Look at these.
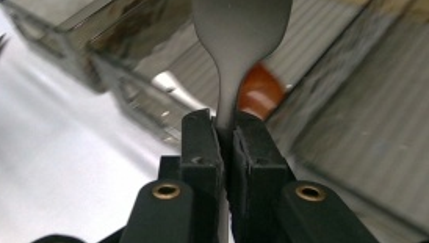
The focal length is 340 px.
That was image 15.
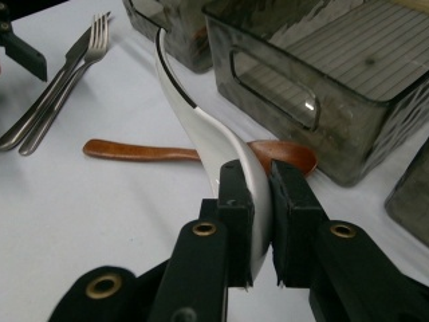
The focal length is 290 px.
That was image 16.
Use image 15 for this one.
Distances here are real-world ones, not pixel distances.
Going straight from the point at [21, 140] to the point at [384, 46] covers 34 centimetres.
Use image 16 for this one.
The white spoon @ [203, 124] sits 12 centimetres from the camera.
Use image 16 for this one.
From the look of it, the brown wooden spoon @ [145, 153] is 23 centimetres from the camera.
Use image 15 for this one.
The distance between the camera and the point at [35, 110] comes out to 32 centimetres.
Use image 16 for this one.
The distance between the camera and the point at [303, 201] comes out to 7 centimetres.
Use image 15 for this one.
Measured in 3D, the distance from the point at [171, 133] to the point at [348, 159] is 13 centimetres.
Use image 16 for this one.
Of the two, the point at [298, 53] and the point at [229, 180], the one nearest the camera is the point at [229, 180].
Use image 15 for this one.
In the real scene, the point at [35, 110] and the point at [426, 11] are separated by 38 centimetres, point to point.
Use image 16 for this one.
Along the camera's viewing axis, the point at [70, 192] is 23 centimetres out.
